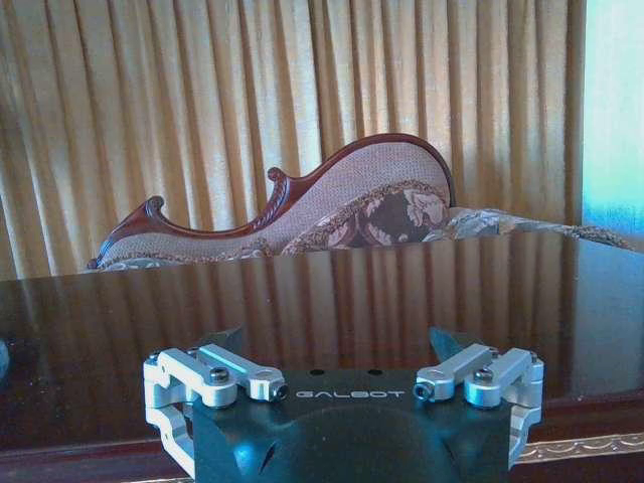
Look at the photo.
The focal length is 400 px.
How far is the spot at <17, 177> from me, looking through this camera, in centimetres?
223.8 centimetres.

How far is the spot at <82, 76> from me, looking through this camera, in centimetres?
216.4 centimetres.

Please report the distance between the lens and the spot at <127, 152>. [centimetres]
224.8 centimetres.

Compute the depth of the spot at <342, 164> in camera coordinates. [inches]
69.8 inches.

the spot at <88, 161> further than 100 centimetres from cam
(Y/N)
Y.

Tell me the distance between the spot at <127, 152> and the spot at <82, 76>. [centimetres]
46.3 centimetres.

